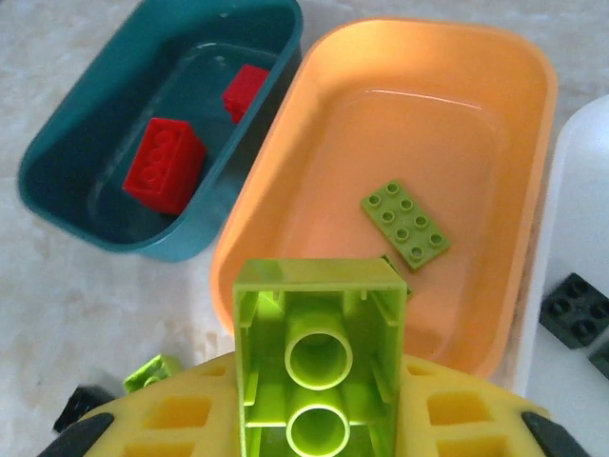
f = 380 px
Which object has the greater depth, the point at x=381, y=72 or the point at x=245, y=43? Use a full sentence.
=> Of the point at x=381, y=72 and the point at x=245, y=43, the more distant from the viewpoint is the point at x=245, y=43.
distance camera the point at x=195, y=151
Use a full sentence.
=> The camera is separated from the point at x=195, y=151 by 30.6cm.
In this image, which is closer: the point at x=496, y=369 or the point at x=461, y=212? Use a full sentence.
=> Between the point at x=496, y=369 and the point at x=461, y=212, the one more in the foreground is the point at x=496, y=369.
What's the depth to the point at x=213, y=178? Use a full sentence.
=> The point at x=213, y=178 sits 24.6cm from the camera.
How far does the camera sit from the point at x=302, y=232? Use a full sentence.
=> In this image, the depth of the point at x=302, y=232 is roughly 28.5cm.
